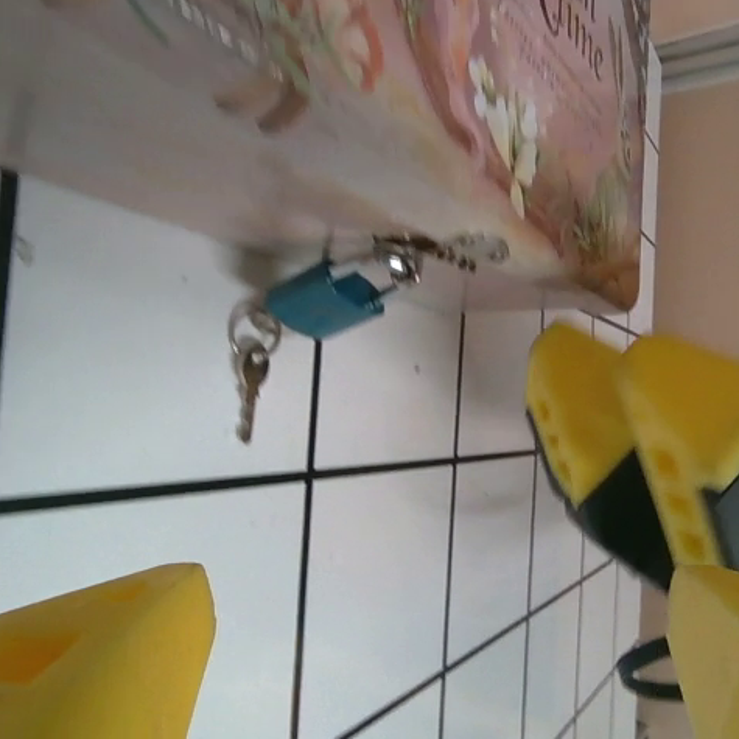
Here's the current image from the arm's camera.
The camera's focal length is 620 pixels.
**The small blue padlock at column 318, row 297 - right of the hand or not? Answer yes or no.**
no

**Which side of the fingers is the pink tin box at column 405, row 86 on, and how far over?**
It's 0.6 centimeters to the left.

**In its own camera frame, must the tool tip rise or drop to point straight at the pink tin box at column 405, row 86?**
Should be up.

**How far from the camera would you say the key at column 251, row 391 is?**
It's roughly 18.9 centimeters from the lens.

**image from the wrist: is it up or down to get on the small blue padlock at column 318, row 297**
It has to go up to point at the small blue padlock at column 318, row 297.

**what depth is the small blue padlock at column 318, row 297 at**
It's 16.8 centimeters away.

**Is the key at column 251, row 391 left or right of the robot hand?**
It's left for the key at column 251, row 391.

